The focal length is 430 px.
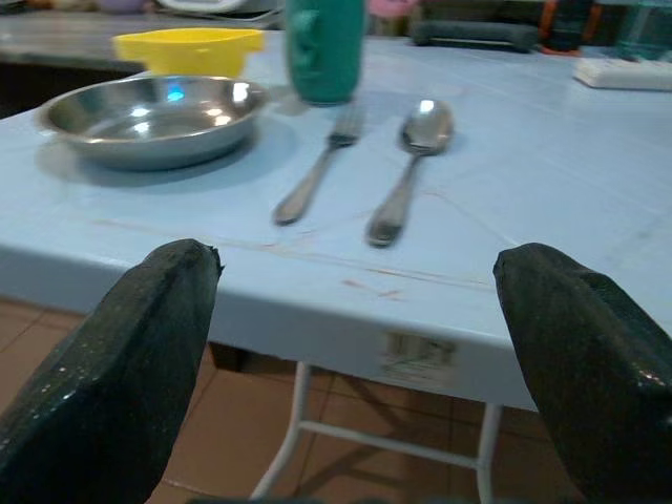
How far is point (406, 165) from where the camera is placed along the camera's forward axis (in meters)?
0.302

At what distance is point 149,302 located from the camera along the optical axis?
6.8 cm

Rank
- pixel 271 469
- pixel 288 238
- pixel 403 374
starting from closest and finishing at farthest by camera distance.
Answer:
1. pixel 403 374
2. pixel 288 238
3. pixel 271 469

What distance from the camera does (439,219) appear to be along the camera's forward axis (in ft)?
0.794

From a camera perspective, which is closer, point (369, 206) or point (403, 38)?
point (369, 206)

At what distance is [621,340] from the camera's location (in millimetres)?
62

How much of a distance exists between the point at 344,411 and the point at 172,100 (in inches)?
30.37

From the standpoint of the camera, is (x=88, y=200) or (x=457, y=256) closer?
(x=457, y=256)

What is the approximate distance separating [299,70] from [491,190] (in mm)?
209

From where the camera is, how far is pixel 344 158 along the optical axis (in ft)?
1.016

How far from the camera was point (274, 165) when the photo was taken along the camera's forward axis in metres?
0.298

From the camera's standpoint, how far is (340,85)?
1.291 feet

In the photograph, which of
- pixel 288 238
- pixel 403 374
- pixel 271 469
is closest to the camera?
pixel 403 374

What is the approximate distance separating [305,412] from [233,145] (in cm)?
60.2

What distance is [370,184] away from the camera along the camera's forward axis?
27.7cm

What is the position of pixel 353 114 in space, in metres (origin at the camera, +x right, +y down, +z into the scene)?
(0.015, -0.120, 0.386)

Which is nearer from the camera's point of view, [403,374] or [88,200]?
[403,374]

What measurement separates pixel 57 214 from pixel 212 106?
17.1 cm

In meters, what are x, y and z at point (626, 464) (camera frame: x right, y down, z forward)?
(0.041, 0.031, 0.061)

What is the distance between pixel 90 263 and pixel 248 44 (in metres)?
0.301

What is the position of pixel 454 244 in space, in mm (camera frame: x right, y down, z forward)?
(61, -2, 223)

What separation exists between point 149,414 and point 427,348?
0.127 m

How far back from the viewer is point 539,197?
0.882 ft
